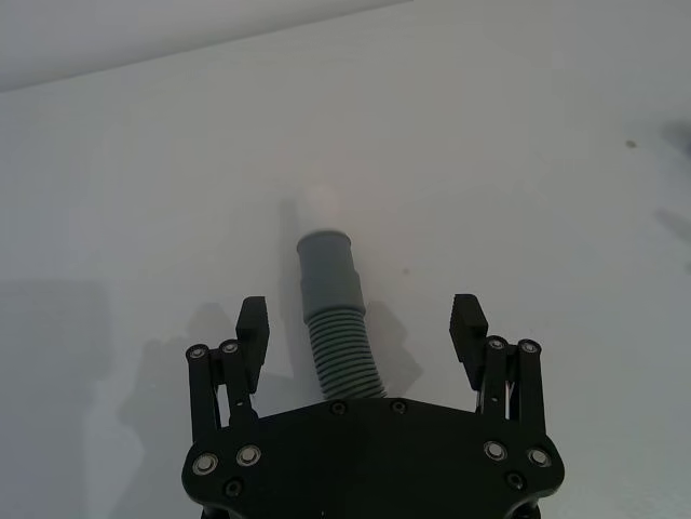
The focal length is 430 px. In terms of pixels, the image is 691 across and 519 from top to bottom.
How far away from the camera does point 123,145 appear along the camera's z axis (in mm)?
255

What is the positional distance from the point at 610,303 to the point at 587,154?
3.72 inches

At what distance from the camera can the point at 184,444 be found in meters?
0.175

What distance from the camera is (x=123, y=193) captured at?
0.238 meters

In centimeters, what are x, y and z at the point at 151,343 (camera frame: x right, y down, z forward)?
(-8.8, 3.8, 19.4)

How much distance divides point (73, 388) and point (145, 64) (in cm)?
21.7

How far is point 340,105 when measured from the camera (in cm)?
26.8

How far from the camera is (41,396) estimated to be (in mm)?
185

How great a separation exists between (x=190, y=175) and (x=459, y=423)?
0.200 meters

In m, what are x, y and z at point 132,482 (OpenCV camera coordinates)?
(-0.085, 0.089, 0.168)

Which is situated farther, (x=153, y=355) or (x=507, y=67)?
(x=507, y=67)

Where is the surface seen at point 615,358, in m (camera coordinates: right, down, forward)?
(0.122, 0.044, 0.189)

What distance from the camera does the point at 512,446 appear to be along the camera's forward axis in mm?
101

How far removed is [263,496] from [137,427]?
11.3 cm

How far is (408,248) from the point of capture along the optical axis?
21.8cm

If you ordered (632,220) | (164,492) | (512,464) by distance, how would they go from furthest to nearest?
(632,220) > (164,492) > (512,464)

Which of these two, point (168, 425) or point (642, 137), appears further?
point (642, 137)

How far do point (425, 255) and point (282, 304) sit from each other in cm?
7.6

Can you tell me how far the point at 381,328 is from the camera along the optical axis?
0.652 feet

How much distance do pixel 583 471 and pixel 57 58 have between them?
1.215ft

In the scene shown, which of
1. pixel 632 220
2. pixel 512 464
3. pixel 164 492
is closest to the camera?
pixel 512 464

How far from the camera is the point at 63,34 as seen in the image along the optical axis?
26.3 centimetres
